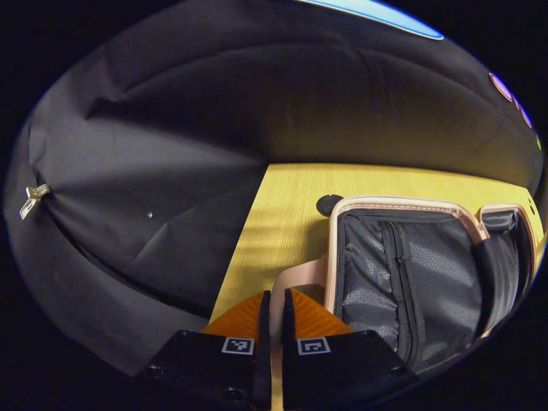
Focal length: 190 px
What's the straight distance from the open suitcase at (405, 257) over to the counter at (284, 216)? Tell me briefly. Somewhere around 20.1 cm.
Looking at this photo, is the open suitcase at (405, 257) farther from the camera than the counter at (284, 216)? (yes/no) No
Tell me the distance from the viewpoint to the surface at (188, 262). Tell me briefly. About 38.0 cm.
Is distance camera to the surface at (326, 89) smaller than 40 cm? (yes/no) Yes
